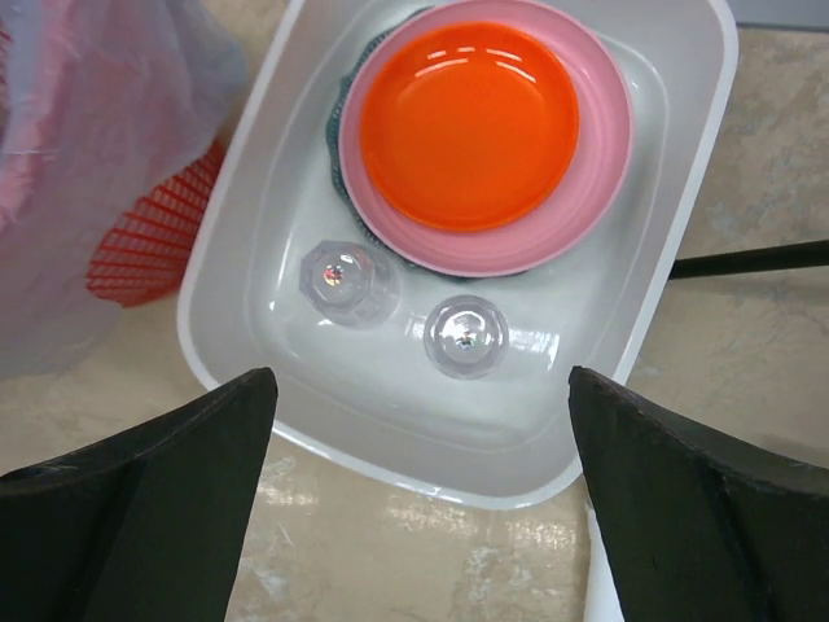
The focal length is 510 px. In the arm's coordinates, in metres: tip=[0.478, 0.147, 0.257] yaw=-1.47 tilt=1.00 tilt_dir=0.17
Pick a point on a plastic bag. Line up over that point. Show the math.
Plastic bag: at (122, 87)
Going straight down, the gripper lands at: (453, 380)
Error right in the picture ≈ -0.129 m
Error up in the picture ≈ 0.121 m
Picture right, in the arm's axes = (cos(yaw), sin(yaw)) = (cos(-1.47), sin(-1.47)) = (0.101, -0.995)
Picture up, in the arm's axes = (-sin(yaw), cos(yaw)) = (0.995, 0.101)
Move = error right * picture right + error up * picture up = -0.129 * (0.101, -0.995) + 0.121 * (0.995, 0.101) = (0.107, 0.141) m
Target = tip + move = (0.478, 0.147) + (0.107, 0.141) = (0.585, 0.288) m
Length of the move = sqrt(0.107^2 + 0.141^2) = 0.177 m
Lined up before moving (within 0.02 m)? 0.177 >= 0.02, so no
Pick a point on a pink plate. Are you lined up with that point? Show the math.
Pink plate: at (516, 246)
Going straight down, the gripper lands at: (453, 380)
Error right in the picture ≈ 0.045 m
Error up in the picture ≈ 0.090 m
Picture right, in the arm's axes = (cos(yaw), sin(yaw)) = (cos(-1.47), sin(-1.47)) = (0.101, -0.995)
Picture up, in the arm's axes = (-sin(yaw), cos(yaw)) = (0.995, 0.101)
Move = error right * picture right + error up * picture up = 0.045 * (0.101, -0.995) + 0.090 * (0.995, 0.101) = (0.094, -0.036) m
Target = tip + move = (0.478, 0.147) + (0.094, -0.036) = (0.572, 0.111) m
Length of the move = sqrt(0.094^2 + (-0.036)^2) = 0.101 m
Lined up (within 0.02 m)? 0.101 >= 0.02, so no
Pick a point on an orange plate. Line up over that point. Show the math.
Orange plate: at (470, 119)
Going straight down, the gripper lands at: (453, 380)
Error right in the picture ≈ 0.015 m
Error up in the picture ≈ 0.181 m
Picture right, in the arm's axes = (cos(yaw), sin(yaw)) = (cos(-1.47), sin(-1.47)) = (0.101, -0.995)
Picture up, in the arm's axes = (-sin(yaw), cos(yaw)) = (0.995, 0.101)
Move = error right * picture right + error up * picture up = 0.015 * (0.101, -0.995) + 0.181 * (0.995, 0.101) = (0.182, 0.003) m
Target = tip + move = (0.478, 0.147) + (0.182, 0.003) = (0.660, 0.150) m
Length of the move = sqrt(0.182^2 + 0.003^2) = 0.182 m
Lined up before moving (within 0.02 m)? 0.182 >= 0.02, so no
